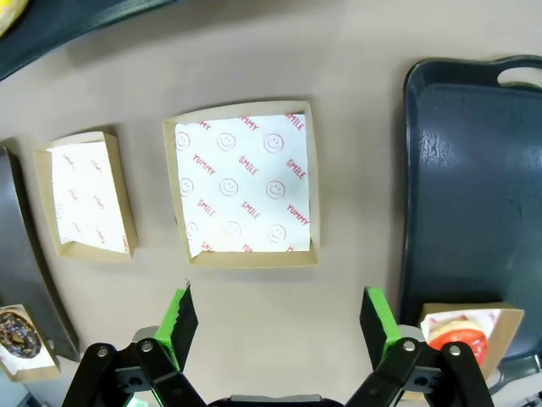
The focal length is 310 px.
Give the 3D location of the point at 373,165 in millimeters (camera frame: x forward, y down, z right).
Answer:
(264, -41, 91)

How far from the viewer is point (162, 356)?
0.283ft

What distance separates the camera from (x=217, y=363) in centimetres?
37.8

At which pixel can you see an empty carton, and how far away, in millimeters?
[246, 181], 288 millimeters

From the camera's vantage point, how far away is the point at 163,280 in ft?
1.14

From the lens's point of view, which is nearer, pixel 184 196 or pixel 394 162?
pixel 394 162

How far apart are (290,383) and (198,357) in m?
0.13

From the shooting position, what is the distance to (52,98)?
0.970ft

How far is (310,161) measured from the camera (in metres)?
0.27

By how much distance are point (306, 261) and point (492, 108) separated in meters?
0.23

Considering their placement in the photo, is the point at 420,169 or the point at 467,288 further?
the point at 467,288

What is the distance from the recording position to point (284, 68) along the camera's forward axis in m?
0.25

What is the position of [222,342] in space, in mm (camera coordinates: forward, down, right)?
(363, 168, -63)

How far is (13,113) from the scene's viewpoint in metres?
0.31

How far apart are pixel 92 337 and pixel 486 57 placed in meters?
0.65

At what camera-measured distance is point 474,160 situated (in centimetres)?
24.1

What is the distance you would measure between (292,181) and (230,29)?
153 mm

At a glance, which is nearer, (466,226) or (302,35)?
(302,35)
